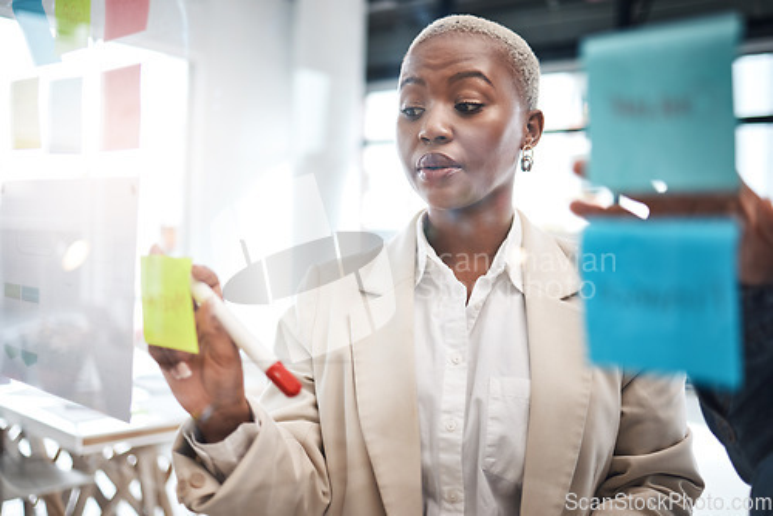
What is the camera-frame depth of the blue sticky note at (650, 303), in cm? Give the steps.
Opposite edges: (721, 218), (722, 389)
Actual size across the view ~ 10.8 cm
Size in the image = sqrt((722 - 721)**2 + (389 - 218)**2) = 171 px
Focal length ~ 590 px
Distance = focal length * actual size / size in the image = 590 * 10.8 / 171 = 37.3 cm
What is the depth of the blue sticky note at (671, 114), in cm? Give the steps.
Opposite edges: (669, 23), (667, 192)
Actual size across the view ~ 10.6 cm
Size in the image = sqrt((669 - 667)**2 + (192 - 23)**2) = 169 px
Distance = focal length * actual size / size in the image = 590 * 10.6 / 169 = 37.0 cm
